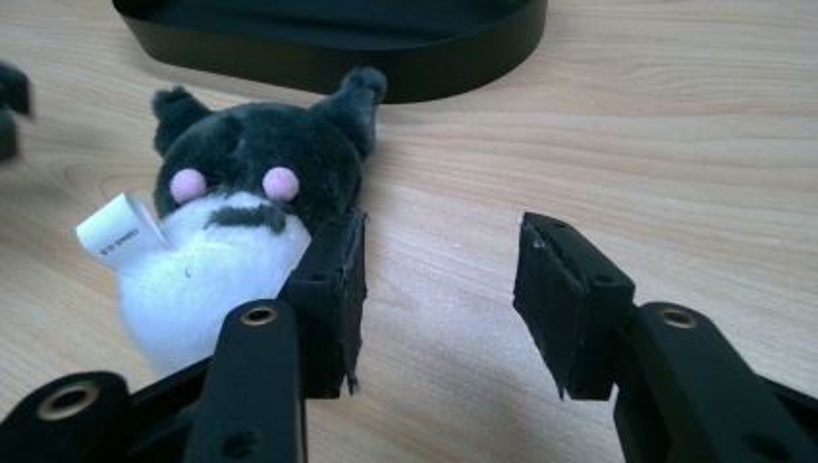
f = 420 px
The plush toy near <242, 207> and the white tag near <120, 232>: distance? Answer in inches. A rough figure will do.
1in

